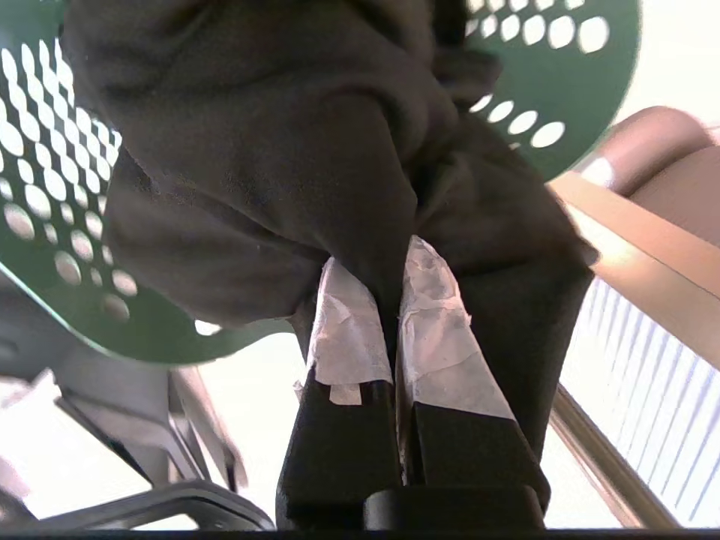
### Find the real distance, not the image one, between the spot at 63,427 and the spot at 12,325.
Around 11.4 cm.

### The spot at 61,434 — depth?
Around 44.5 cm.

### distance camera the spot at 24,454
Around 43.9 cm.

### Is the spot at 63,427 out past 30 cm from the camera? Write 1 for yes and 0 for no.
1

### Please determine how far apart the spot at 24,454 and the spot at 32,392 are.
Around 6.4 cm.

